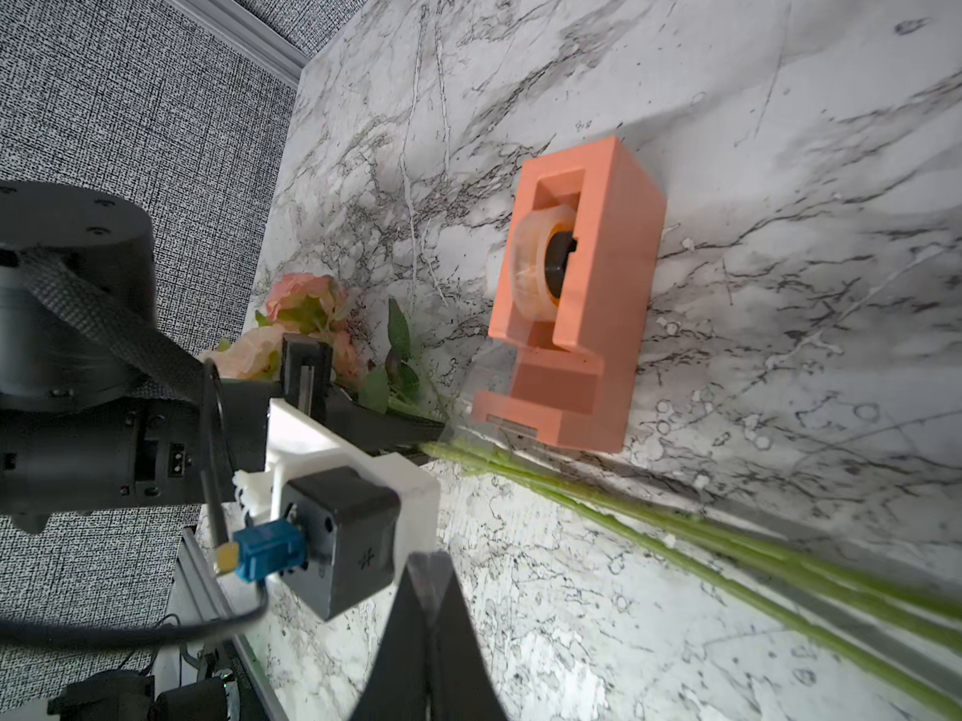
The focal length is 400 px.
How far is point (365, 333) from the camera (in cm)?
37.2
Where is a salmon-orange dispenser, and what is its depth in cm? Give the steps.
Pixel: (570, 306)
Edge pixels: (544, 442), (603, 140)
Apparent size = √((603 - 544)² + (442 - 140)²) = 308 px
Actual size ≈ 11.3 cm
Distance from the camera = focal length · actual size / apparent size = 400 · 11.3 / 308 = 14.7 cm
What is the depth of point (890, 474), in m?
0.127
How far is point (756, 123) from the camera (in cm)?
17.4
